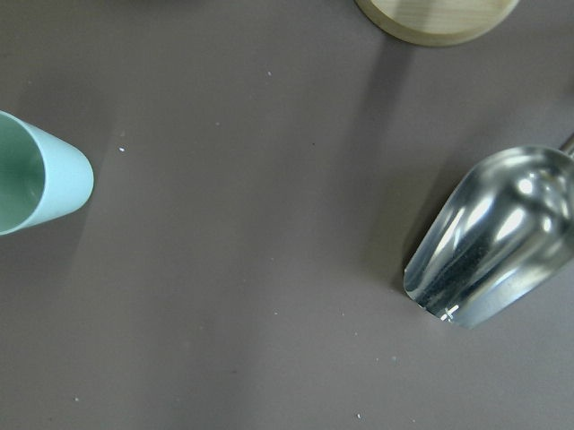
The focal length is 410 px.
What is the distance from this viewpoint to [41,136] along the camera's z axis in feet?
0.874

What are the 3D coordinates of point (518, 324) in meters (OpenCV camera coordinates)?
(0.187, 0.090, 0.336)

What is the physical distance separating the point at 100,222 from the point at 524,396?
37.2 cm

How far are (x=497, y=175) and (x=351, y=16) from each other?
0.542 ft

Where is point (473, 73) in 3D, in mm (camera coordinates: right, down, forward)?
(147, -112, 328)

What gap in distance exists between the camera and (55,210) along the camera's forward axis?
0.279 meters

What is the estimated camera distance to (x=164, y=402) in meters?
0.337

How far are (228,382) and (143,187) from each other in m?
0.171

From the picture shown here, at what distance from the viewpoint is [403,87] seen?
0.329 meters

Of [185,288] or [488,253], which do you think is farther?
[185,288]

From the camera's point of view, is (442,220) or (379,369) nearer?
(442,220)

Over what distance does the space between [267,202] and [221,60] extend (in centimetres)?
11.8

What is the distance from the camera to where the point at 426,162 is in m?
0.331

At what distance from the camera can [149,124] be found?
33.0 centimetres

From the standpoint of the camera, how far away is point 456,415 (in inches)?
13.31

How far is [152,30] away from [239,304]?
22.9 cm

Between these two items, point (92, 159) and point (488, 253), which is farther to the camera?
point (92, 159)

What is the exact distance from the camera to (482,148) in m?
0.331

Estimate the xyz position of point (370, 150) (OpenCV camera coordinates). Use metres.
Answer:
(0.066, -0.051, 0.331)

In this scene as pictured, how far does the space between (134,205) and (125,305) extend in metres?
0.082

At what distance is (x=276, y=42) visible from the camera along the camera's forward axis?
0.328 metres
